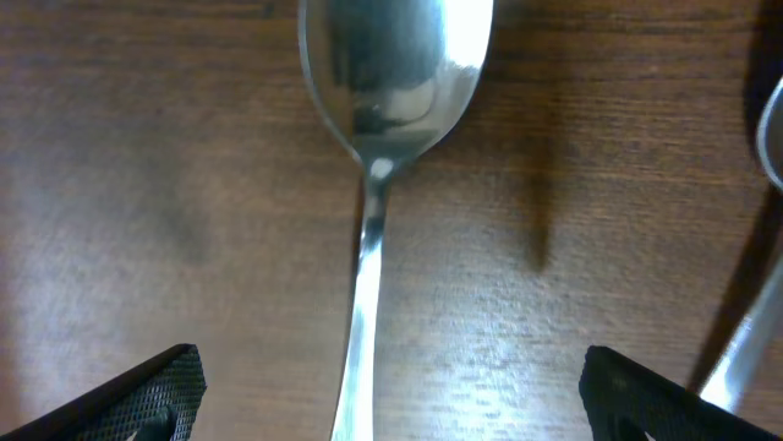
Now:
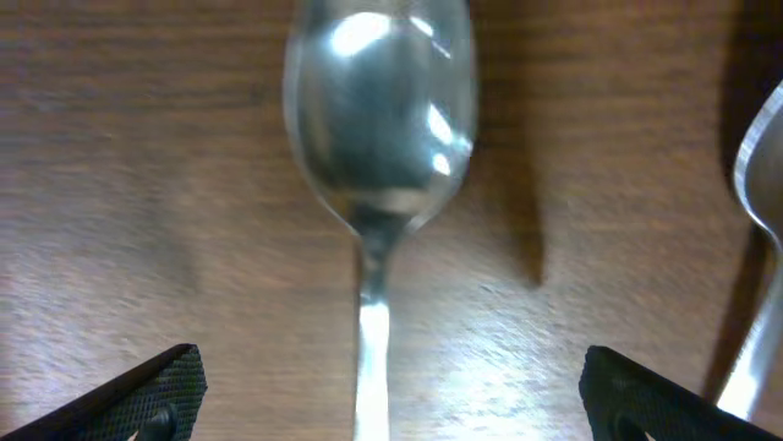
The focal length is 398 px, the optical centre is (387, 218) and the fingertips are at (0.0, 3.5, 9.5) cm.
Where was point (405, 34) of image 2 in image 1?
out of view
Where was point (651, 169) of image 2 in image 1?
[670, 118]
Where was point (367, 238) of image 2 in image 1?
[369, 164]
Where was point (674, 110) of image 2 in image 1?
[702, 53]
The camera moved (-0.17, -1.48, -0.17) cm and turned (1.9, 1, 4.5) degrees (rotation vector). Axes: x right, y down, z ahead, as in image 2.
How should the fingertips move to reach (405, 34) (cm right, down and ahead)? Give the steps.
Match in image 1: out of view, so can't triangulate
Depth by eye ≈ 8.7 cm
Right of the camera = (x − centre x) × depth / focal length = (405 − 387) × 8.7 / 398 = 0.4 cm
Down from the camera = (y − centre y) × depth / focal length = (34 − 218) × 8.7 / 398 = -4.0 cm
Offset = (right, down, depth) − fingertips = (0.4, -4.0, 8.7) − (0.0, 3.5, 9.5) = (0.4, -7.5, -0.8) cm
Would closing now pinch that exact spot? no
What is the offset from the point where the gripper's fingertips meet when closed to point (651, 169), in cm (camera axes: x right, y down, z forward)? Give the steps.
Match in image 1: (670, 118)
Lens distortion: small
Corrected for the turn = (670, 118) rotated by (-1.9, -1, -4.5) degrees = (649, 112)
Shift in y = 112 − 169 = -57 px
Pixels from centre = 112 − 218 = -106 px
Depth = (focal length × move down − pixels from centre × move ahead) / shift = (398 × (-1.48) − (-106) × (-0.17)) / (-57) = (-589.04 − 18.02) / (-57) = -607.06 / (-57) = 10.7 cm
Right of the camera = (x − centre x) × depth / focal length = (651 − 387) × 10.7 / 398 = 7.1 cm
Down from the camera = (y − centre y) × depth / focal length = (169 − 218) × 10.7 / 398 = -1.3 cm
Offset = (right, down, depth) − fingertips = (7.1, -1.3, 10.7) − (0.0, 3.5, 9.5) = (7.1, -4.8, 1.2) cm
Would closing now pinch that exact spot? no
